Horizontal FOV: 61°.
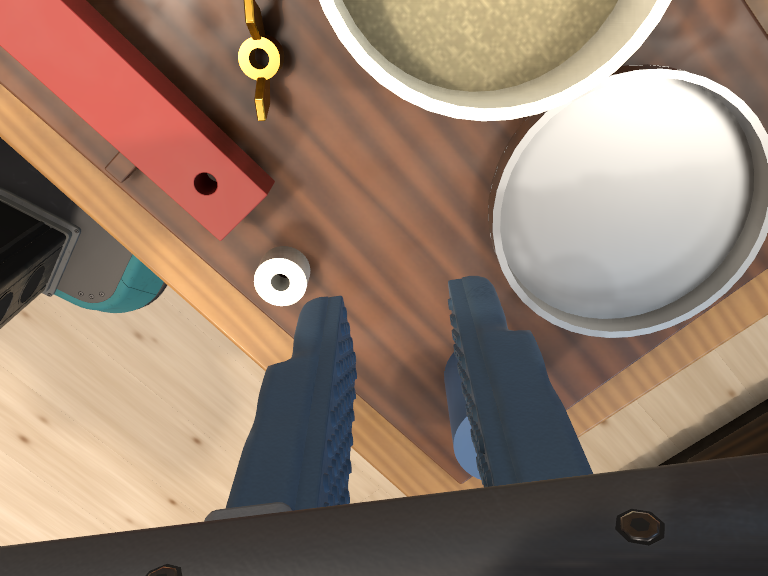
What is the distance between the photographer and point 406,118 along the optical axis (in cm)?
30.5

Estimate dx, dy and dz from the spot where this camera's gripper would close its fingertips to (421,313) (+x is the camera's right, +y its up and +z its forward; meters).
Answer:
(0.016, -0.005, 0.184)

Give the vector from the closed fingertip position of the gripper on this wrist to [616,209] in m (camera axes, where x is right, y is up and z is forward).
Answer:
(0.109, 0.047, 0.155)

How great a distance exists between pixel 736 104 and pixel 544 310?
12.4 centimetres

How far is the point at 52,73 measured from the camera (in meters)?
0.27

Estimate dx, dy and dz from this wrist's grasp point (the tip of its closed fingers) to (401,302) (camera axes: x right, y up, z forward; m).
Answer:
(0.005, 0.001, 0.181)

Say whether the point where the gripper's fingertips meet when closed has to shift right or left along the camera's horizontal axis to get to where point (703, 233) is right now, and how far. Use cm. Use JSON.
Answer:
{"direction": "right", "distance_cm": 15.3}

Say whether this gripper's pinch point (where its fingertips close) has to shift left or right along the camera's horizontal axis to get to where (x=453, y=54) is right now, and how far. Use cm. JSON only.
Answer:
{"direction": "right", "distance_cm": 2.1}

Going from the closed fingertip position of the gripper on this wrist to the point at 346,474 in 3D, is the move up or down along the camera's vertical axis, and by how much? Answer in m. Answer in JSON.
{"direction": "down", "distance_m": 0.026}

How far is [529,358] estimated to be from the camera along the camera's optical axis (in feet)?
0.40

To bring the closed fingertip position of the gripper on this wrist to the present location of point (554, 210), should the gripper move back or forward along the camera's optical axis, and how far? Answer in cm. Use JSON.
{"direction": "forward", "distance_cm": 15.5}

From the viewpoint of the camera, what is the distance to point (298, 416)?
115 millimetres

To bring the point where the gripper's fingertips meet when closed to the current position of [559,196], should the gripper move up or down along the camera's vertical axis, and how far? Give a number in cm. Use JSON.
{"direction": "up", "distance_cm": 5.3}

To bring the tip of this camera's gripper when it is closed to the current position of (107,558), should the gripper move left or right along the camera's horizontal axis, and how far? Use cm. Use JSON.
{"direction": "left", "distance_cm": 3.5}

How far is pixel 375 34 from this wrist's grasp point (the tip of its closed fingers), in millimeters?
121

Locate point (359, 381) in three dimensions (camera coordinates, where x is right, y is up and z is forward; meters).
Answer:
(-0.014, -0.052, 0.366)

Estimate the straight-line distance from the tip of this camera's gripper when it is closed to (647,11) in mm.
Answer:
125

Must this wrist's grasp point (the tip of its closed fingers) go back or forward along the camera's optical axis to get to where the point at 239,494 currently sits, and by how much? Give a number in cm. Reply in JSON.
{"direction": "back", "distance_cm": 6.4}

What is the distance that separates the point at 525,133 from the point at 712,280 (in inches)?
4.98

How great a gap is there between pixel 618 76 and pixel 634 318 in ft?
0.41
